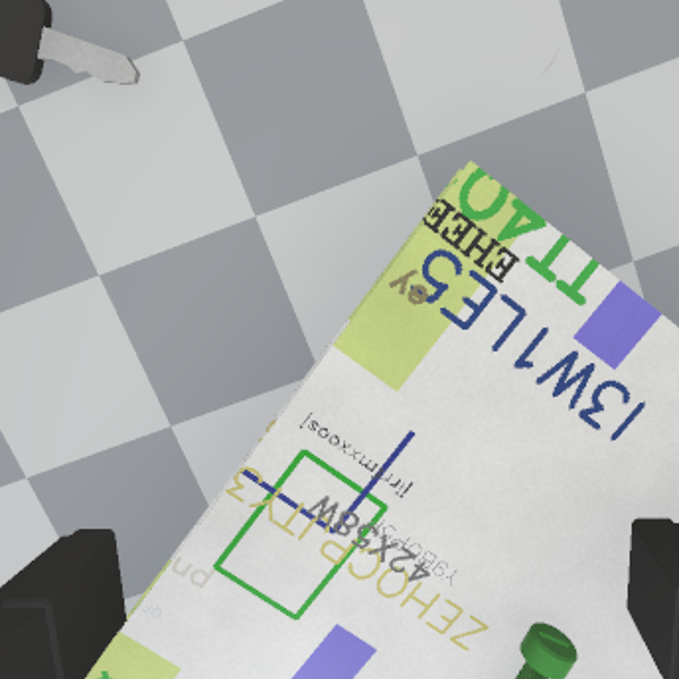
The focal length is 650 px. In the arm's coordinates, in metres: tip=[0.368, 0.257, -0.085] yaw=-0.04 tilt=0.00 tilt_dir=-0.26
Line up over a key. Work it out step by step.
Key: at (26, 44)
Spot straight below the gripper: (378, 547)
Gap right in the image ≈ -0.075 m
Gap up in the image ≈ 0.107 m
Image right, in the arm's axes = (cos(yaw), sin(yaw)) = (cos(-0.04), sin(-0.04)) = (0.999, -0.040)
Image up, in the arm's axes = (-sin(yaw), cos(yaw)) = (0.040, 0.999)
Move = gap right · image right + gap up · image up = -0.075 · (0.999, -0.040) + 0.107 · (0.040, 0.999) = (-0.071, 0.110) m
New position = tip + move = (0.368, 0.257) + (-0.071, 0.110) = (0.297, 0.367) m
Length of the move = √((-0.071)² + 0.110²) = 0.131 m
Lined up to begin with (within 0.02 m)? 0.131 ≥ 0.02, so no
